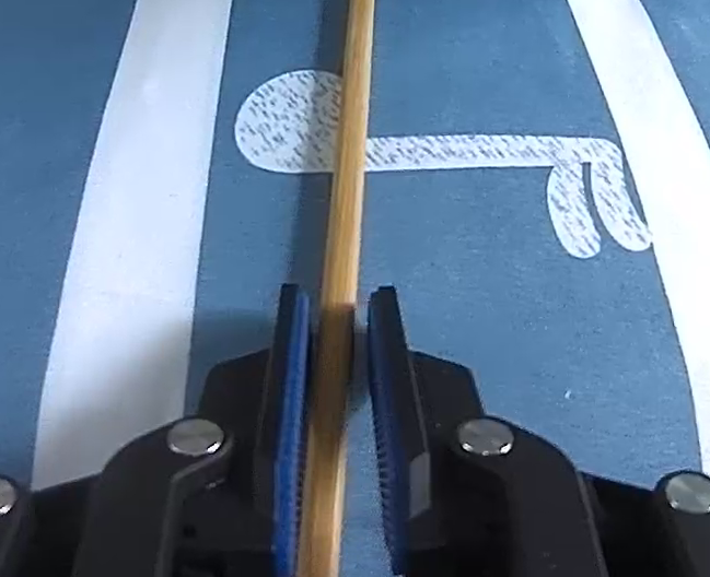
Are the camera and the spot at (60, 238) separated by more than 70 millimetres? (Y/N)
Y

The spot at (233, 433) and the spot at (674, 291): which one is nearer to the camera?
The spot at (233, 433)

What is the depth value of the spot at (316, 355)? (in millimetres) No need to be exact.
126 millimetres

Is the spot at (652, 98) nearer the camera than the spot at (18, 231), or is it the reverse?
The spot at (18, 231)

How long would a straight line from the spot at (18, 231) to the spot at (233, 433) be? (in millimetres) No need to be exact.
85 millimetres

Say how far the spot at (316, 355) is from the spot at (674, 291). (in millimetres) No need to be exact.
84 millimetres

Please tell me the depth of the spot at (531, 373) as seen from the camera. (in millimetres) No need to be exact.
134 millimetres

